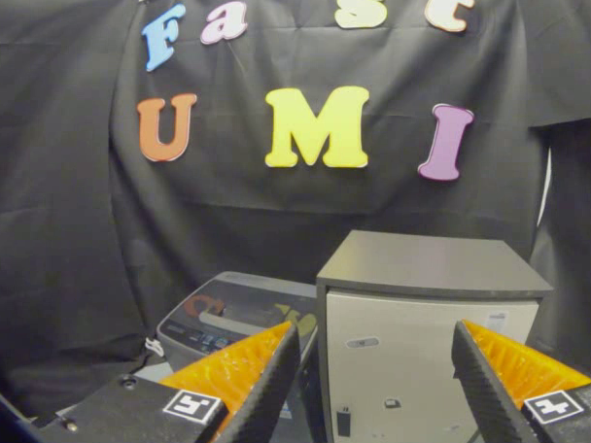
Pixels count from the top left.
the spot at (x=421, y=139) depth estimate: 36.7 inches
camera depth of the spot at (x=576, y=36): 16.7 inches
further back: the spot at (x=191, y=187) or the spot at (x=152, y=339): The spot at (x=152, y=339)
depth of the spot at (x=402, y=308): 17.4 inches
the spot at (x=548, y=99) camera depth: 25.7 inches
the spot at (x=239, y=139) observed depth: 44.7 inches
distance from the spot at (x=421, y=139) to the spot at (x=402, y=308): 28.3 inches
